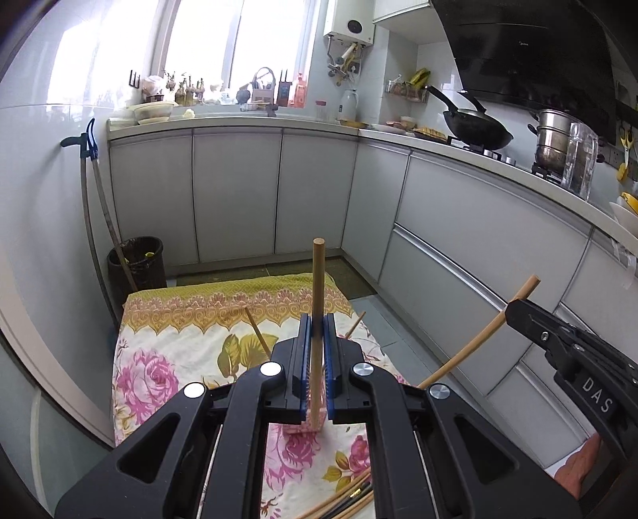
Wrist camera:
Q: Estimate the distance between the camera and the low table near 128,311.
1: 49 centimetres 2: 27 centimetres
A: 1: 49 centimetres
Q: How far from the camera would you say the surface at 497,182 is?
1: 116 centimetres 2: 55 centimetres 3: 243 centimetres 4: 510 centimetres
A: 2: 55 centimetres
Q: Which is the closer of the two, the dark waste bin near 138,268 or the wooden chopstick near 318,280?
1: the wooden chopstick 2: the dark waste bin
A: 1: the wooden chopstick
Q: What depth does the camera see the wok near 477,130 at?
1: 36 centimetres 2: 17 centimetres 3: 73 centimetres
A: 3: 73 centimetres
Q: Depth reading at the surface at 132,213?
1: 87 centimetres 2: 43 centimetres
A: 1: 87 centimetres
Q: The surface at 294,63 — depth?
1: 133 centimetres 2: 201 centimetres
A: 1: 133 centimetres
